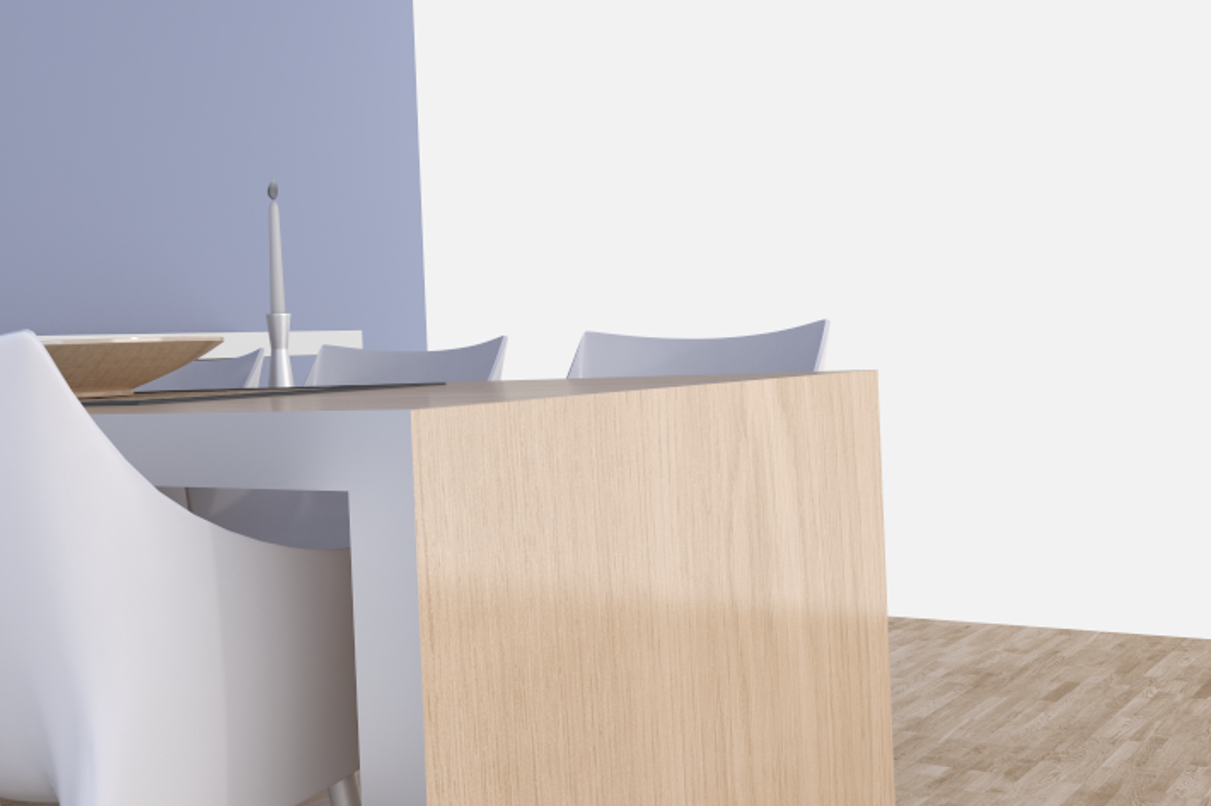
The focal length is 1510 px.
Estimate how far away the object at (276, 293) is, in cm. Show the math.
Edges: (276, 184), (281, 388)
Real span ~ 33.7 cm
Span in pixels = sqrt((281 - 276)**2 + (388 - 184)**2) = 204 px
Depth = focal length * real span / span in pixels = 1510 * 33.7 / 204 = 249.4 cm
